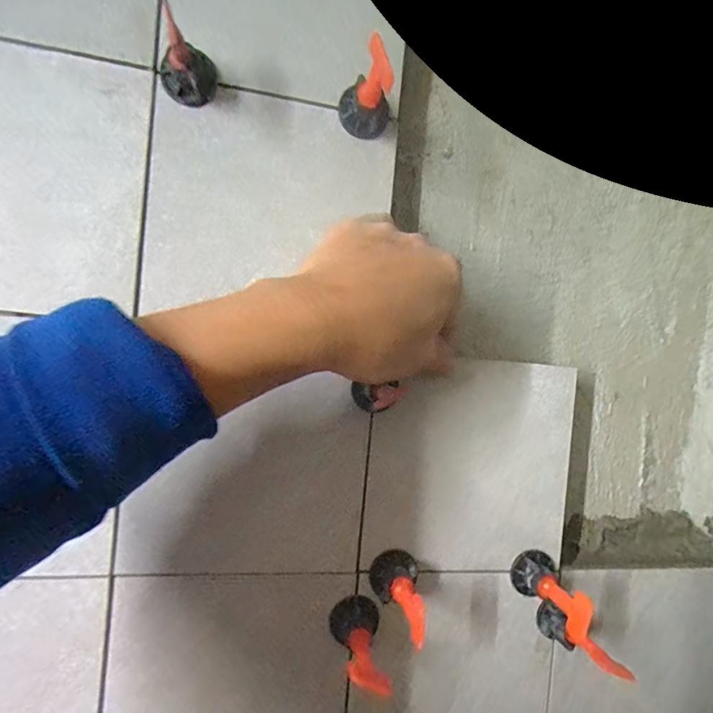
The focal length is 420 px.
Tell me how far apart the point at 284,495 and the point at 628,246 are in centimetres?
33.1

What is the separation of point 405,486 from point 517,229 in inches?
8.28

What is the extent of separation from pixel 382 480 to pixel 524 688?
0.621 feet

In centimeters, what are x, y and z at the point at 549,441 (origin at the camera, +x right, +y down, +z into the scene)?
(13.9, 6.1, 30.3)

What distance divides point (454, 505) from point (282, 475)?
0.120m

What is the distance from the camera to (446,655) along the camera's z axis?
11.57 inches

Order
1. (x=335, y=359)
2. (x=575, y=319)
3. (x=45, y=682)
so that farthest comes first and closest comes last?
1. (x=575, y=319)
2. (x=45, y=682)
3. (x=335, y=359)

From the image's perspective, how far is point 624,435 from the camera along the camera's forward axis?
349 millimetres

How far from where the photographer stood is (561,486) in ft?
1.004

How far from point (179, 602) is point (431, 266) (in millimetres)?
252

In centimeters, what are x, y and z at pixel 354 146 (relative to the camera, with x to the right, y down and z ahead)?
(-0.1, -13.7, 27.5)

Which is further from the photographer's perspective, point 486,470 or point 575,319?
point 575,319

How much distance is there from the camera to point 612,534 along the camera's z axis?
347mm

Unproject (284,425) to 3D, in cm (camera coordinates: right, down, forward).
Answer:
(-4.6, 4.4, 26.7)

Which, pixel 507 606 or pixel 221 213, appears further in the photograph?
pixel 507 606

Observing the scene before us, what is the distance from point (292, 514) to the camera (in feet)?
0.902

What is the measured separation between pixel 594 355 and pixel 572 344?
0.92 inches

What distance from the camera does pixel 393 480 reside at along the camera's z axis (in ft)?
0.941

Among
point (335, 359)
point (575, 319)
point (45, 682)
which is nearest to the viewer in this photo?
point (335, 359)

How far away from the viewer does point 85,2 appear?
8.77 inches

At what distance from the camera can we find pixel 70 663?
0.249 m

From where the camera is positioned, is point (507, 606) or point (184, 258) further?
point (507, 606)

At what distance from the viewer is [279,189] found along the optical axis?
267 millimetres
